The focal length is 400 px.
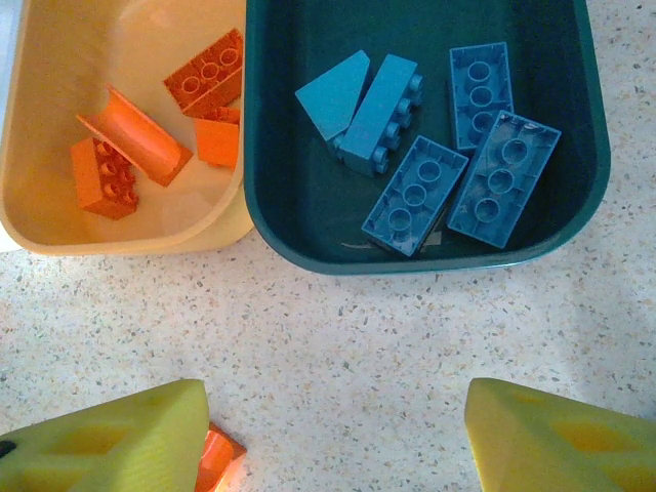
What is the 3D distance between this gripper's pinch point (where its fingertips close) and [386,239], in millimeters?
143

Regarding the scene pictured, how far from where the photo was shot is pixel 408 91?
0.231 meters

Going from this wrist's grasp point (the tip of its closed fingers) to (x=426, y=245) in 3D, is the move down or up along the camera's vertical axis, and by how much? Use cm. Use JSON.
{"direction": "up", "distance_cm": 3.7}

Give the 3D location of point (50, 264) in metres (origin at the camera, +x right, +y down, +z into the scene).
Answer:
(-0.211, 0.011, 0.300)

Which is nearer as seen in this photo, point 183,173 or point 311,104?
point 311,104

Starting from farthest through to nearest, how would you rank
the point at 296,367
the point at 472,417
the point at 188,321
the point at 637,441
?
the point at 188,321, the point at 296,367, the point at 472,417, the point at 637,441

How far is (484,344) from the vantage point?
22.4cm

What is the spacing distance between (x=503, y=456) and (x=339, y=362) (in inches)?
6.67

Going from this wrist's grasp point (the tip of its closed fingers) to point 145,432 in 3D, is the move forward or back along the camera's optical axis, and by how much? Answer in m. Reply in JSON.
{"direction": "back", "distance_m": 0.027}

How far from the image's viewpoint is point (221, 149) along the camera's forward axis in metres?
0.259

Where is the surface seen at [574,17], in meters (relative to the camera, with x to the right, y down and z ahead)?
(0.113, -0.107, 0.183)

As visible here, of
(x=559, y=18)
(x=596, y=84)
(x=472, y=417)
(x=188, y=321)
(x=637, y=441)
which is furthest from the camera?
(x=188, y=321)

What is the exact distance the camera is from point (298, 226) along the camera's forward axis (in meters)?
0.245

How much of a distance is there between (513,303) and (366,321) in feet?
0.274

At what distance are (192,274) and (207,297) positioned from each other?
2.0 cm

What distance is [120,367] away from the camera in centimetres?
27.1

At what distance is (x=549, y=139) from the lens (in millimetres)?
197

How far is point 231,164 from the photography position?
0.862 feet

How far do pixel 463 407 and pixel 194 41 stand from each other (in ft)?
1.041

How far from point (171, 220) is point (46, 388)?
0.486 feet

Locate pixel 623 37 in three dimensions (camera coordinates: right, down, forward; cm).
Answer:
(17.8, -12.8, 24.0)

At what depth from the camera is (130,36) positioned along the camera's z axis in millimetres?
322

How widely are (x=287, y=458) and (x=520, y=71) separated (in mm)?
270

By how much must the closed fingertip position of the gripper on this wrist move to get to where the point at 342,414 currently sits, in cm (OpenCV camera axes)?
(0.6, 6.1, 14.0)

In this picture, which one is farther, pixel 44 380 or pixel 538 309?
pixel 44 380

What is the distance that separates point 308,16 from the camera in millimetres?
283

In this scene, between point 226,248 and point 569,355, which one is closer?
point 569,355
